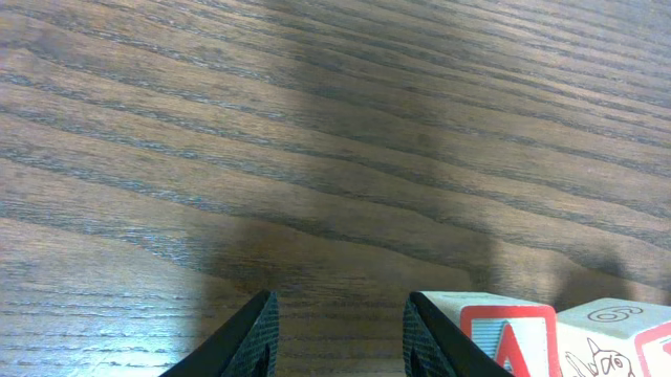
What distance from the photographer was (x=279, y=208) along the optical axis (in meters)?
0.111

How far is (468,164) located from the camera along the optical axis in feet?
0.424

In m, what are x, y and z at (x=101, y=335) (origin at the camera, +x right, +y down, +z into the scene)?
(-0.066, 0.041, 0.094)

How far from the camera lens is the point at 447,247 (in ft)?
0.399

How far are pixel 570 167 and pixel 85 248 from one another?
0.176 m

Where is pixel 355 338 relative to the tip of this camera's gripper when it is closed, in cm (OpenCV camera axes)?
(0.7, 1.5, 1.4)

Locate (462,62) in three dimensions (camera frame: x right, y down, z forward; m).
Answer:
(0.050, -0.051, 0.137)

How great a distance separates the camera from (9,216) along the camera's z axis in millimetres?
95

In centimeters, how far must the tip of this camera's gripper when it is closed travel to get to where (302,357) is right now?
2.3

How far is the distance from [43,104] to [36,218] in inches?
1.35

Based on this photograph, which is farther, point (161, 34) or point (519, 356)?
point (161, 34)

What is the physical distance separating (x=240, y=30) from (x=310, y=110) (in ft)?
0.122

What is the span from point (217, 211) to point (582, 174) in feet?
0.472

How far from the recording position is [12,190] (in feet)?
0.314

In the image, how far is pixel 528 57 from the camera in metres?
0.145

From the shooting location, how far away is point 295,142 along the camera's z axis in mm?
116

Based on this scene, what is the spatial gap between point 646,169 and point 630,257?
4.1 cm

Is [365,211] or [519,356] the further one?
[365,211]

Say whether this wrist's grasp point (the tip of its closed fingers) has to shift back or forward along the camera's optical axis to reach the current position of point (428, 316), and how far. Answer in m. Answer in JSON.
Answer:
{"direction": "back", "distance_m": 0.019}

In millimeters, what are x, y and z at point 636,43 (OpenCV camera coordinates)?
(142, -69, 160)

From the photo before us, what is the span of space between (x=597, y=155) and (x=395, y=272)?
0.104 meters

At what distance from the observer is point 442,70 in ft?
0.439

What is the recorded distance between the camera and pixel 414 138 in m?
0.126

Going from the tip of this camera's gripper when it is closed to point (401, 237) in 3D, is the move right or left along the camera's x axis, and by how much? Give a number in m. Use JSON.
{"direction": "right", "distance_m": 0.023}
